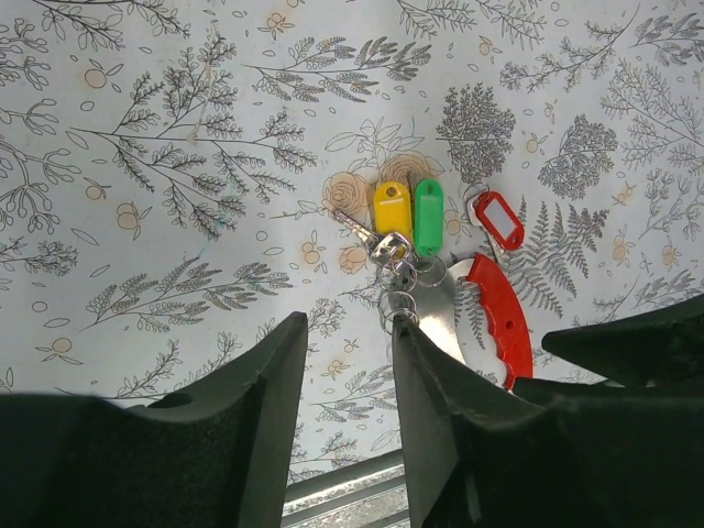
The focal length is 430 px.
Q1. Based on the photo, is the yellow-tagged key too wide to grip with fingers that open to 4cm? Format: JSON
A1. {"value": false}

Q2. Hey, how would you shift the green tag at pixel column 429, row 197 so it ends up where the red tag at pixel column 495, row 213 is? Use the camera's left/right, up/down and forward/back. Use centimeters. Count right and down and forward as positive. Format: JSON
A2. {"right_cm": 4.8, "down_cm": 0.8, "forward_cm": 2.0}

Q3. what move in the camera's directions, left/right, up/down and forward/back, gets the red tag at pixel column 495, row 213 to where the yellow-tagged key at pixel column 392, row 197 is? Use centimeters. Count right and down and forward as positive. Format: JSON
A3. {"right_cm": -7.3, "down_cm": -0.5, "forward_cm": -3.6}

